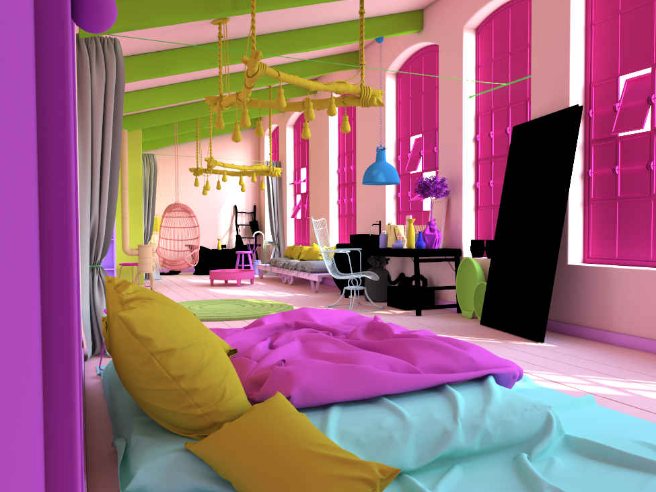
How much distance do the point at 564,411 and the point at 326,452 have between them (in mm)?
1915

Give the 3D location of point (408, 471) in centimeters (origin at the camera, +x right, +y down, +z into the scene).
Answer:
(34, 95, 252)

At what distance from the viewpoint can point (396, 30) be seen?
8.21m

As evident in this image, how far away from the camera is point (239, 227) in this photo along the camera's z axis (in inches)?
625

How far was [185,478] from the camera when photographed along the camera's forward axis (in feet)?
7.19

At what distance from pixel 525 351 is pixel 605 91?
2.65 metres

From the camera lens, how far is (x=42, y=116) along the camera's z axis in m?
0.42

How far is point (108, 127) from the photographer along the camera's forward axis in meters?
5.17

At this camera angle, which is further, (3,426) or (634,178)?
(634,178)

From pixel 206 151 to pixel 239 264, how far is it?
3.22 meters

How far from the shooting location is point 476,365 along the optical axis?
10.6 ft

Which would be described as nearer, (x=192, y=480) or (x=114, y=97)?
(x=192, y=480)

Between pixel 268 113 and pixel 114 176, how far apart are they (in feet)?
29.2

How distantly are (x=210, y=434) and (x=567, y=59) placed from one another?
527 cm

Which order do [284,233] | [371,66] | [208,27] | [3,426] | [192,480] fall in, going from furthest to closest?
[284,233] → [371,66] → [208,27] → [192,480] → [3,426]

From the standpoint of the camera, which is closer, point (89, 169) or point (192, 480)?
point (192, 480)

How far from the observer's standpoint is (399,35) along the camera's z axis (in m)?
8.37

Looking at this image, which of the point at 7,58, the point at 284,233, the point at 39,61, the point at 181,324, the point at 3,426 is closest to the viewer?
the point at 3,426

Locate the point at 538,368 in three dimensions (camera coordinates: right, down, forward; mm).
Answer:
(1591, 926, 4514)

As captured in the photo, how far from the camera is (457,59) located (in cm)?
763

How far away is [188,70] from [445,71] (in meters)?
3.30

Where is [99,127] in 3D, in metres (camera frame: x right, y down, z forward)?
(-1.97, -1.02, 5.14)

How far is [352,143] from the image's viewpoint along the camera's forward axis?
11.1m
